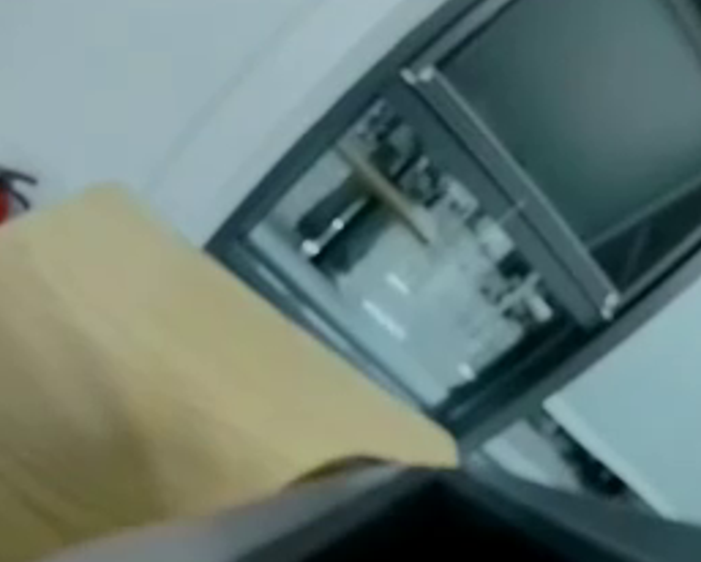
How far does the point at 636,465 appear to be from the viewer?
1212 mm

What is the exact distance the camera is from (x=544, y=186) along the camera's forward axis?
3.694ft

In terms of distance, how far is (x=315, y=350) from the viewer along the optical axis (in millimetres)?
554

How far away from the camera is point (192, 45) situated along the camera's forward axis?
0.633 metres

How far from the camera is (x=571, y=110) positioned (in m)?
1.003

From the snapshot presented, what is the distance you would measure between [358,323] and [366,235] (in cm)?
78.2

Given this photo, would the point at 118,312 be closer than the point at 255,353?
Yes

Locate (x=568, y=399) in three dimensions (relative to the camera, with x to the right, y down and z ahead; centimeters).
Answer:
(66.9, 38.4, 114.3)

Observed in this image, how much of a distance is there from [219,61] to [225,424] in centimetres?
56.9

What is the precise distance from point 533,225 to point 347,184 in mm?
1376

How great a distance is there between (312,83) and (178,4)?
273mm

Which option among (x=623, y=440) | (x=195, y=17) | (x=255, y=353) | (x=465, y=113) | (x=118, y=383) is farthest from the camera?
(x=623, y=440)

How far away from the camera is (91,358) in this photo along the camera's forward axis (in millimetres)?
316

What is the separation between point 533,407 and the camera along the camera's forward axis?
3.544 ft

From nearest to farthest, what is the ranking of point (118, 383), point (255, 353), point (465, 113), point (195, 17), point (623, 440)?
point (118, 383) < point (255, 353) < point (195, 17) < point (465, 113) < point (623, 440)

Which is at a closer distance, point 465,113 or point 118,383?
point 118,383

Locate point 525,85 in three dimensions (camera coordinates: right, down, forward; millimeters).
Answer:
(474, -555, 1011)

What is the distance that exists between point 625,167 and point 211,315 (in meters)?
1.188

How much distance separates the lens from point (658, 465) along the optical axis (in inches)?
47.33

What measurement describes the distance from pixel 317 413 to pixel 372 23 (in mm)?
576

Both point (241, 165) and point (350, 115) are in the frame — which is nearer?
point (241, 165)

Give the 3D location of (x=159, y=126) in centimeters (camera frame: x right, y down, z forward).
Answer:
(-34.4, -26.6, 69.4)

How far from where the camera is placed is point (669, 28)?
80.9cm
